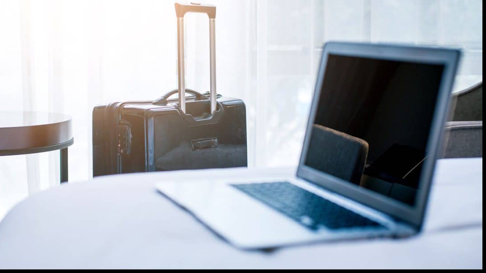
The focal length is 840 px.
What's the depth of the laptop keyboard in this frame in metres? Answer: 1.20 m
Q: distance between the surface at (343, 140) and the laptop keyboard located at (304, 206) in metres? Answer: 0.18 m
depth of the surface at (343, 140)
Give it in metres. Answer: 1.33 m
Work out how far the surface at (374, 97) is from the camera's viewpoint. Give it in metres. Answer: 1.28 m
Depth reading at the surface at (370, 51) in metres? Answer: 1.29 m
Distance of the surface at (324, 114) from the lens in metres? Answer: 1.37 m
